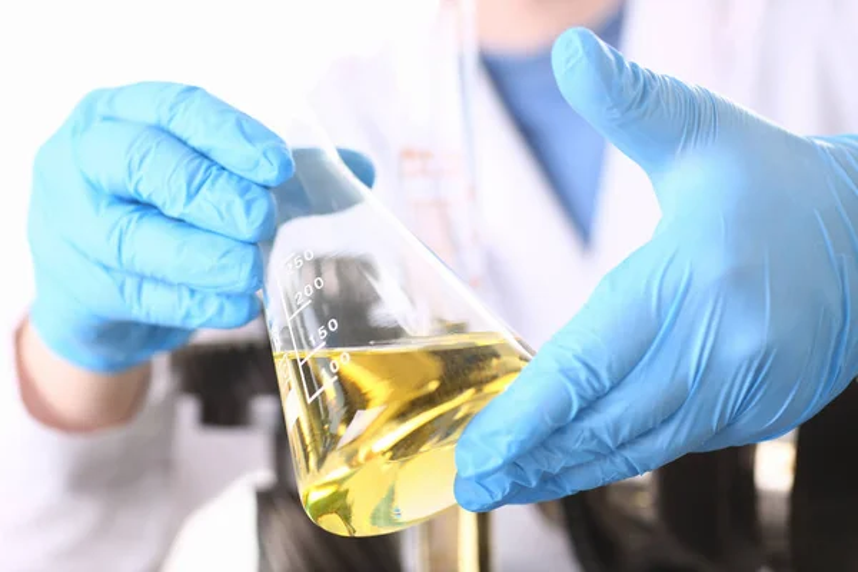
Operator: Let's figure out how wide the blue latex glove at 152,220 is.
A: 0.050 metres
B: 0.105 metres
Robot: B
Operator: the depth at the conical flask at 372,348?
A: 1.471 metres
B: 0.714 metres
C: 0.347 metres
Robot: C
Operator: Along whichever side is longest, how long is the conical flask at 372,348?
A: 0.075 metres
B: 0.124 metres
Robot: B
Operator: Tell me the distance between the camera and the blue latex glove at 152,220.
A: 0.414 metres
B: 0.851 metres
Robot: A
